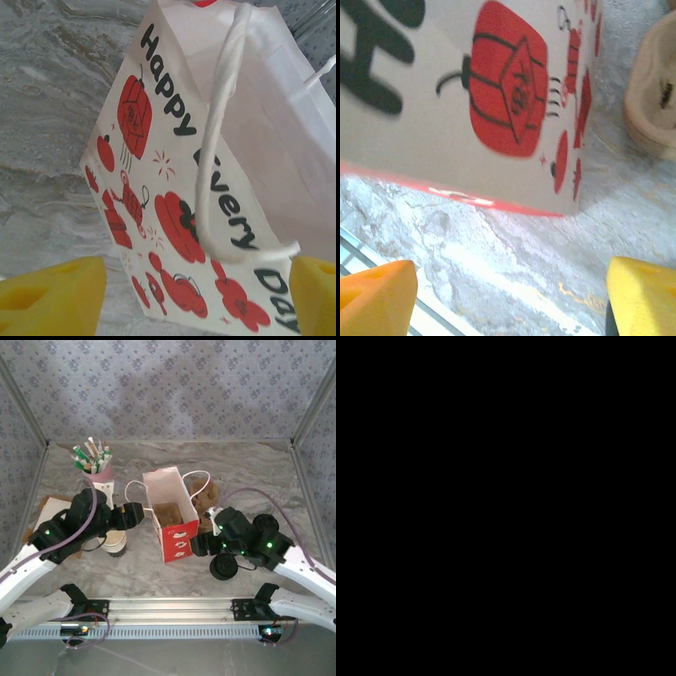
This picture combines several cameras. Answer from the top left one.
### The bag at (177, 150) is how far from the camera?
I'd estimate 16.3 cm.

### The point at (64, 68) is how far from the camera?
I'd estimate 40.4 cm.

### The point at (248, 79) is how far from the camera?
I'd estimate 23.4 cm.

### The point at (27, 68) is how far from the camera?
I'd estimate 38.0 cm.

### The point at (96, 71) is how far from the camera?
I'd estimate 42.7 cm.

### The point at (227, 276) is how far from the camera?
I'd estimate 16.7 cm.

